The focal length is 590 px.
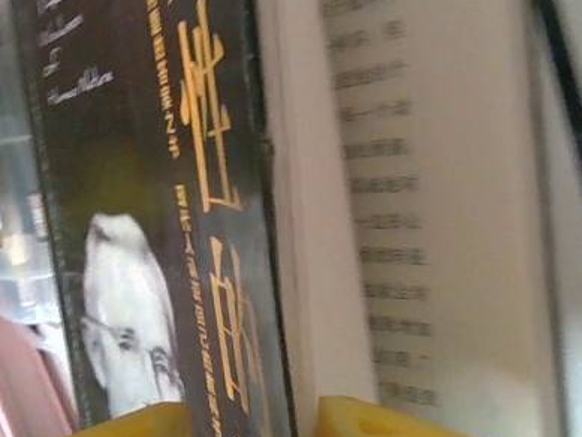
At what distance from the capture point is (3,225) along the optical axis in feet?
0.637

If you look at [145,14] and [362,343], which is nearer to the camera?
[145,14]

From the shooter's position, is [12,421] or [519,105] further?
[12,421]

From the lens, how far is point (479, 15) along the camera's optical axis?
0.112m

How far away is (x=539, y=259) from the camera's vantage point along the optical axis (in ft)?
0.374

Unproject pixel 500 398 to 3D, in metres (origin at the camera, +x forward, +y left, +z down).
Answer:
(0.122, -0.042, 0.036)

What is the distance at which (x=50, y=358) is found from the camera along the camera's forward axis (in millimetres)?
220

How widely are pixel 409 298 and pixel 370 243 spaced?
14mm

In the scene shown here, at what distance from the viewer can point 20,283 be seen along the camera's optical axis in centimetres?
19.8

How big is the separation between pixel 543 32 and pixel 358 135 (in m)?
0.041

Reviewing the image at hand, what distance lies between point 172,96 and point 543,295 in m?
0.078

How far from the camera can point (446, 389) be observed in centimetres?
12.9

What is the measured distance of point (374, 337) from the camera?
0.136 meters

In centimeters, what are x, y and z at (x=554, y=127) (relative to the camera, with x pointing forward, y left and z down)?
(10.9, -4.7, -1.6)

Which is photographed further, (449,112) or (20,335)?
(20,335)

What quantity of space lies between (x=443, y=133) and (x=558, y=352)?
0.153ft

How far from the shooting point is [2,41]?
183 millimetres
